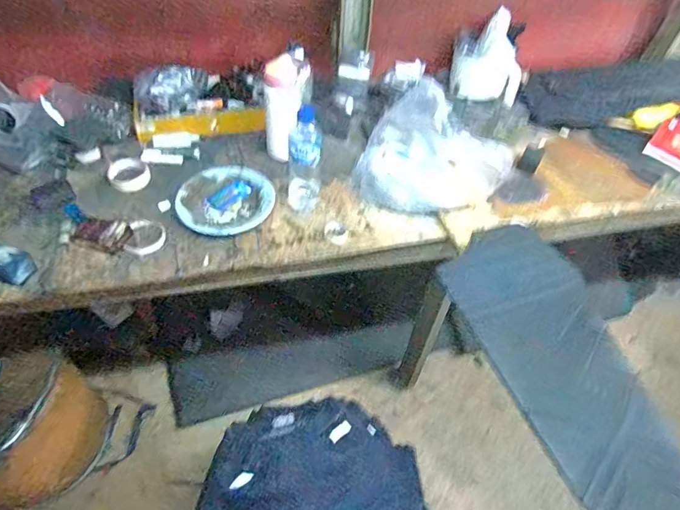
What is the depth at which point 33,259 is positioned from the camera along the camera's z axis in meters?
0.822

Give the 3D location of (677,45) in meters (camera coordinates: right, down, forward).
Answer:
(1.000, -0.620, 1.392)

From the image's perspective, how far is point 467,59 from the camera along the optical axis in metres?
1.304

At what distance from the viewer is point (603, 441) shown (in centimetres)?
69.3

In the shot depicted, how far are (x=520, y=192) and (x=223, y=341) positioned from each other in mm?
1058

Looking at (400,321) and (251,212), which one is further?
(400,321)

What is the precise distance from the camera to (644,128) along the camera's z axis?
3.999 ft

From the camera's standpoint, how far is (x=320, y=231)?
946 mm

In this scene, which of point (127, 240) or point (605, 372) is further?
point (127, 240)

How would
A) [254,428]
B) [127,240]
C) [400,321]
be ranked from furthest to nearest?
[400,321] → [254,428] → [127,240]

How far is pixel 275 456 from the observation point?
105.6 cm

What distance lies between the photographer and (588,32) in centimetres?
132.7

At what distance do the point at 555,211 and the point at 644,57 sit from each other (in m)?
0.745

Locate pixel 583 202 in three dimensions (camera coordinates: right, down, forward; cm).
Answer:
(55.0, -11.9, 106.1)

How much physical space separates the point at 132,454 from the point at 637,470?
1322mm

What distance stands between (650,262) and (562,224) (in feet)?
4.262

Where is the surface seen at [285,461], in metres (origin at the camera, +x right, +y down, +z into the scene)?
(-0.124, 0.469, 1.061)

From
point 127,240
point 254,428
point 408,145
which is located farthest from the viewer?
point 254,428

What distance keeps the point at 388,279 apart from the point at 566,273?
813 millimetres

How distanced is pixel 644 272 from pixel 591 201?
3.975 ft

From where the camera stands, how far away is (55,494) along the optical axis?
1286 mm

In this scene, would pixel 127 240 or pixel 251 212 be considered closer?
pixel 127 240

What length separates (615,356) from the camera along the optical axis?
2.549 ft
